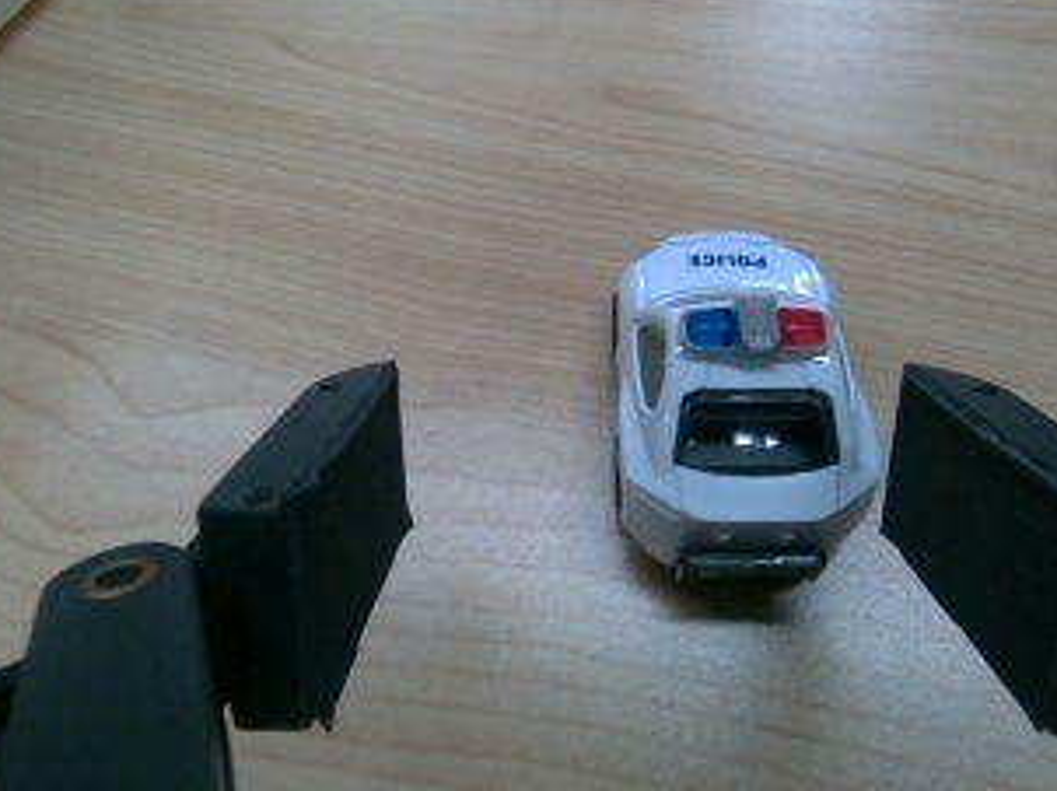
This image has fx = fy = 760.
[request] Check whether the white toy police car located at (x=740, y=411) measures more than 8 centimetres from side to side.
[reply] No.
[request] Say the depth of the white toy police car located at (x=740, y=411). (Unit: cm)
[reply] Around 11 centimetres.
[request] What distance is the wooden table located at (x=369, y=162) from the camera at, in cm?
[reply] Around 18 centimetres.
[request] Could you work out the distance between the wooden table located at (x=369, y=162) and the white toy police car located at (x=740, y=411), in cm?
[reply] Around 12 centimetres.
